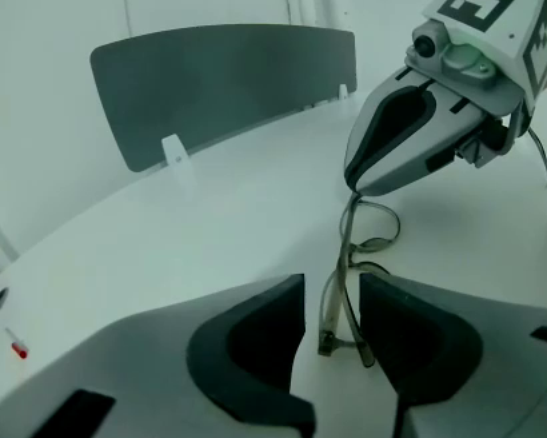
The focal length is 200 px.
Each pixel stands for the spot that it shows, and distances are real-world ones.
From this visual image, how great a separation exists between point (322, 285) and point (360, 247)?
4.4 cm

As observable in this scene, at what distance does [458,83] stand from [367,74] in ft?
3.229

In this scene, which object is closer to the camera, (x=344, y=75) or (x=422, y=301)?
(x=422, y=301)

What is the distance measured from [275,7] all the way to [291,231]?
0.754 meters

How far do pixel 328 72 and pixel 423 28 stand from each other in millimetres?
607

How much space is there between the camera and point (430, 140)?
0.309 feet

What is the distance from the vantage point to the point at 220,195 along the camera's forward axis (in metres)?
0.276

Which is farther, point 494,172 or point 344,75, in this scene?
point 344,75

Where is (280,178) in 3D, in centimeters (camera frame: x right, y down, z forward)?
(0.9, -5.5, 27.3)

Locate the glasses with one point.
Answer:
[328, 321]

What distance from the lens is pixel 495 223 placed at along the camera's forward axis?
0.115 meters

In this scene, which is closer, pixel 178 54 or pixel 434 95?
pixel 434 95

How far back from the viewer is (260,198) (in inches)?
9.76

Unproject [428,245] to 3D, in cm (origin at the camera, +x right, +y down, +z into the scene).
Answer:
(12.2, 2.7, 13.3)

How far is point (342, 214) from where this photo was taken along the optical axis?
190 mm

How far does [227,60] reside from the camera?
0.375 meters

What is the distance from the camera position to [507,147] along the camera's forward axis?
7.6 centimetres

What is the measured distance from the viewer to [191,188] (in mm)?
314
